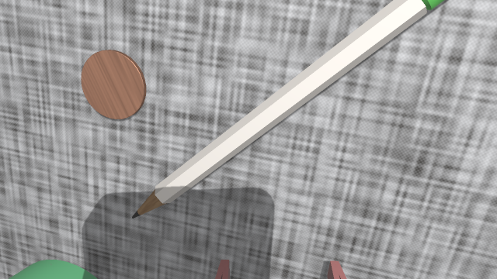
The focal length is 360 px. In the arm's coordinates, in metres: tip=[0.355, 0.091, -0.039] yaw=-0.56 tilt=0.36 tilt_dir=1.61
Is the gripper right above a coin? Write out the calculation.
Coin: pixel (113, 84)
Spot straight below the gripper: (282, 253)
Error right in the picture ~ -0.061 m
Error up in the picture ~ 0.061 m
Picture right, in the arm's axes = (cos(yaw), sin(yaw)) = (cos(-0.56), sin(-0.56)) = (0.847, -0.531)
Picture up, in the arm's axes = (-sin(yaw), cos(yaw)) = (0.531, 0.847)
Move = error right * picture right + error up * picture up = -0.061 * (0.847, -0.531) + 0.061 * (0.531, 0.847) = (-0.019, 0.084) m
Target = tip + move = (0.355, 0.091) + (-0.019, 0.084) = (0.336, 0.175) m
Length of the move = sqrt((-0.019)**2 + 0.084**2) = 0.086 m
Lined up (within 0.02 m)? 0.086 >= 0.02, so no
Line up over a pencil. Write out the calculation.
Pencil: pixel (291, 97)
Spot straight below the gripper: (282, 253)
Error right in the picture ~ 0.002 m
Error up in the picture ~ 0.060 m
Picture right, in the arm's axes = (cos(yaw), sin(yaw)) = (cos(-0.56), sin(-0.56)) = (0.847, -0.531)
Picture up, in the arm's axes = (-sin(yaw), cos(yaw)) = (0.531, 0.847)
Move = error right * picture right + error up * picture up = 0.002 * (0.847, -0.531) + 0.060 * (0.531, 0.847) = (0.034, 0.050) m
Target = tip + move = (0.355, 0.091) + (0.034, 0.050) = (0.389, 0.141) m
Length of the move = sqrt(0.034**2 + 0.050**2) = 0.060 m
Lined up already (within 0.02 m)? 0.060 >= 0.02, so no
